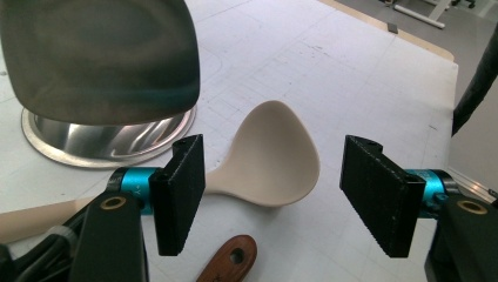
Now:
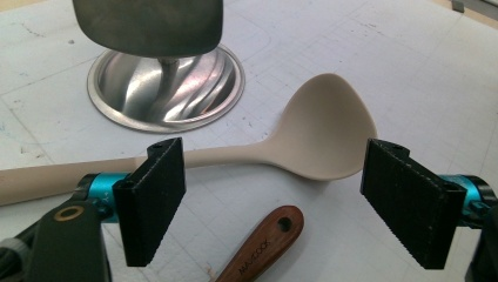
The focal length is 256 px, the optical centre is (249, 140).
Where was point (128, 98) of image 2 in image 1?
[71, 134]
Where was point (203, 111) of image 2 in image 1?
[154, 141]
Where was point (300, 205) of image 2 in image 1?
[252, 233]
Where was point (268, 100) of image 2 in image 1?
[220, 126]
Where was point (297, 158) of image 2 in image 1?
[249, 184]
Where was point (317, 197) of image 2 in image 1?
[271, 223]
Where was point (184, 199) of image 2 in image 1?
hidden
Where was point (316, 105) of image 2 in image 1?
[264, 131]
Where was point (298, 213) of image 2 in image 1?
[251, 242]
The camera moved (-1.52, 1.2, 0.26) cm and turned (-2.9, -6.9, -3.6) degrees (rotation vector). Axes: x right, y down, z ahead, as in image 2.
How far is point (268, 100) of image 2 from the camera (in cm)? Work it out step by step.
Match in image 1: (220, 126)
Lens distortion: small
Corrected for the turn = (220, 126) rotated by (2.9, 6.9, 3.6) degrees = (252, 112)
Disparity in x = 252 - 268 = -16 px
Pixels from centre = 252 - 249 = 3 px
Depth = (focal length * move right - pixels from centre * move ahead) / disparity = (256 * (-1.52) - 3 * 0.26) / (-16) = (-389.12 - 0.78) / (-16) = -389.9 / (-16) = 24.4 cm
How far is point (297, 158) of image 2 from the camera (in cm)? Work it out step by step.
Match in image 1: (249, 184)
Lens distortion: small
Corrected for the turn = (249, 184) rotated by (2.9, 6.9, 3.6) degrees = (277, 172)
Disparity in x = 277 - 297 = -20 px
Pixels from centre = 277 - 249 = 28 px
Depth = (focal length * move right - pixels from centre * move ahead) / disparity = (256 * (-1.52) - 28 * 0.26) / (-20) = (-389.12 - 7.28) / (-20) = -396.4 / (-20) = 19.8 cm
